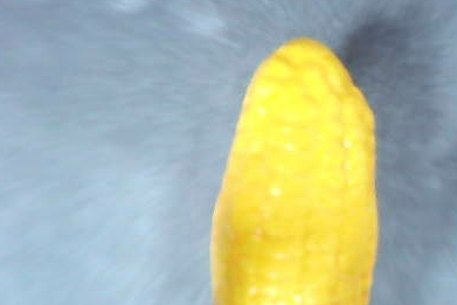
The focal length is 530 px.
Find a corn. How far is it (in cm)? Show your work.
Position in the image: (296, 213)
Endpoints: (212, 269), (371, 279)
Size in the image = sqrt((371 - 212)**2 + (279 - 269)**2) = 159 px
Real size ~ 3.7 cm
Depth = focal length * real size / size in the image = 530 * 3.7 / 159 = 12.3 cm
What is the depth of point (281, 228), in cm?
11.4
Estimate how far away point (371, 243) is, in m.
0.12
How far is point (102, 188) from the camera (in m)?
0.18
